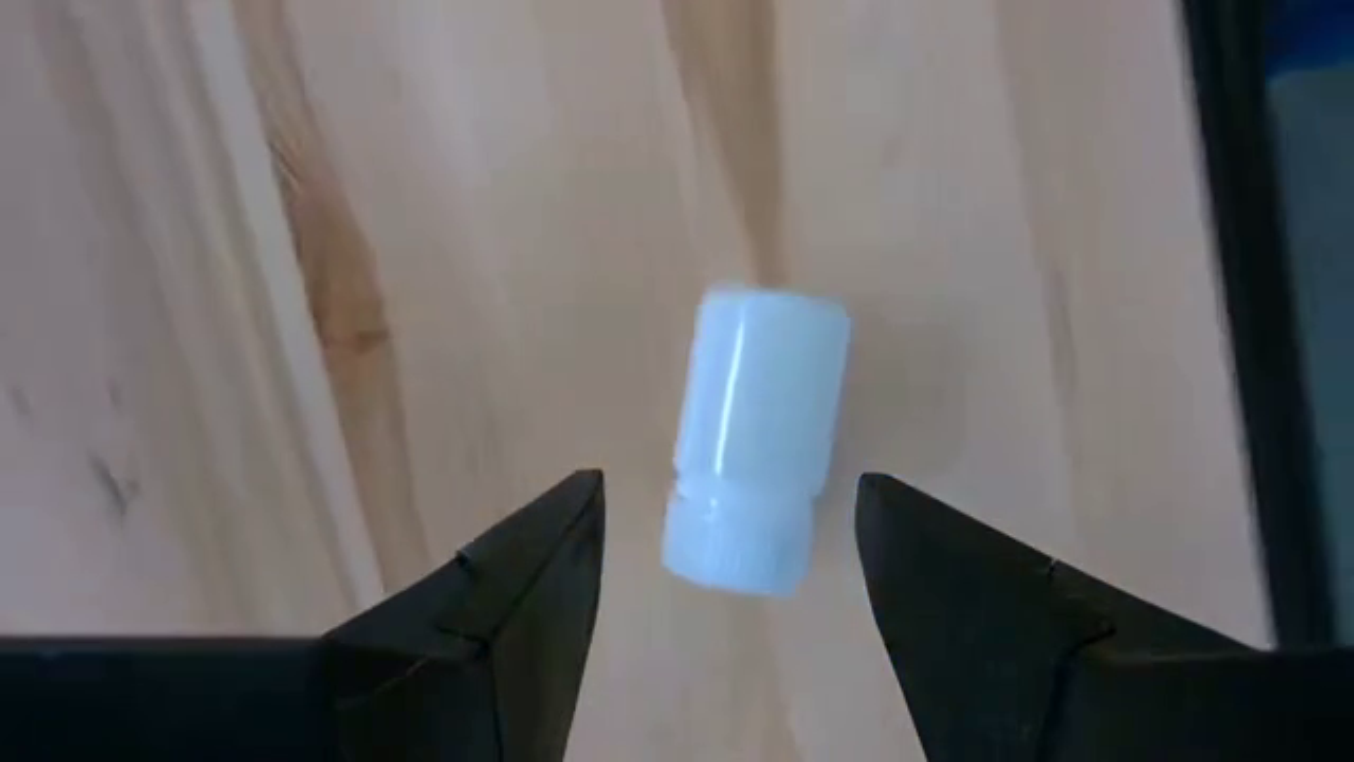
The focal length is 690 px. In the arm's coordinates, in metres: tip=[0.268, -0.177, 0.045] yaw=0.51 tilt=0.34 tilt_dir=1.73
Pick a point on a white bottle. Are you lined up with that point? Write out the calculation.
White bottle: pixel (754, 441)
Spot straight below the gripper: (727, 489)
Gap right in the picture ≈ 0.005 m
Gap up in the picture ≈ 0.009 m
Picture right, in the arm's axes = (cos(yaw), sin(yaw)) = (cos(0.51), sin(0.51)) = (0.873, 0.488)
Picture up, in the arm's axes = (-sin(yaw), cos(yaw)) = (-0.488, 0.873)
Move = gap right × picture right + gap up × picture up = 0.005 × (0.873, 0.488) + 0.009 × (-0.488, 0.873) = (0.000, 0.010) m
Target = tip + move = (0.268, -0.177) + (0.000, 0.010) = (0.268, -0.167) m
Length of the move = √(0.000² + 0.010²) = 0.010 m
Lined up (within 0.02 m)? 0.010 < 0.02, so yes
